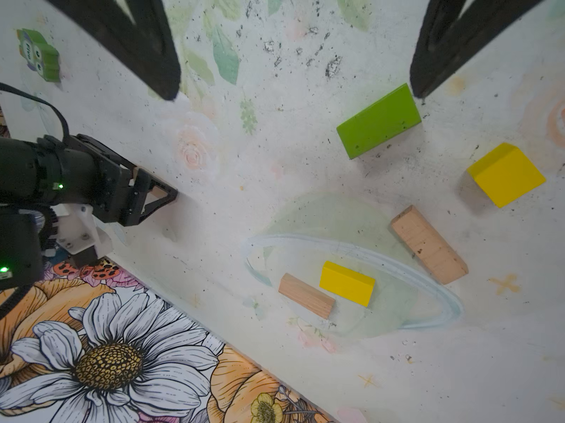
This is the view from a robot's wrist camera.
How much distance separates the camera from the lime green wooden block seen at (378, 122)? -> Depth: 19.1 cm.
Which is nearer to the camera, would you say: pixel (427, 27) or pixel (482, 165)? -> Closer: pixel (427, 27)
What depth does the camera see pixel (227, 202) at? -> Depth: 33.8 cm.
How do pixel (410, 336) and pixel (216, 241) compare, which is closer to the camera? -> That's pixel (410, 336).
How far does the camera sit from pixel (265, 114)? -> Pixel (265, 114) sits about 26.8 cm away.
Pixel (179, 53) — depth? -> Estimated at 29.5 cm.
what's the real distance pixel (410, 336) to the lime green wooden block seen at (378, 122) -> Estimated: 23.4 cm.
